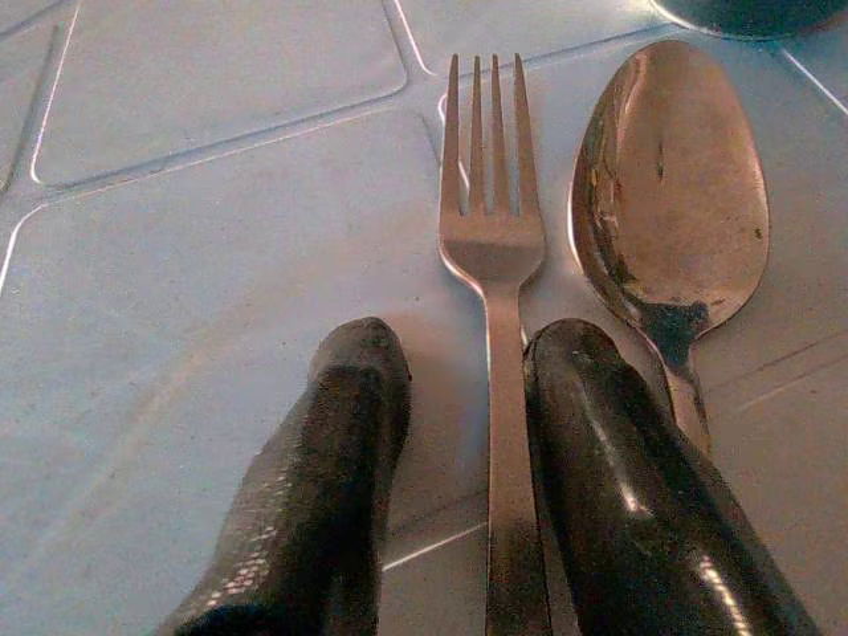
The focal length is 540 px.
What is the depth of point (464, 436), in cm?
9.1
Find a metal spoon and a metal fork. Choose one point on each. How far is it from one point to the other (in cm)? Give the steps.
Metal spoon: pixel (669, 186), depth: about 10.9 cm
Metal fork: pixel (490, 239), depth: about 11.4 cm
Offset in the image plane: about 3.7 cm
Depth offset = 11.4 - 10.9 = 0.5 cm
Straight-line distance = sqrt(offset in the image plane^2 + depth offset^2) = sqrt(3.7^2 + 0.5^2) = 3.7 cm
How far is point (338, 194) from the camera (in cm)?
12.1
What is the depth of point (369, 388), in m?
0.08
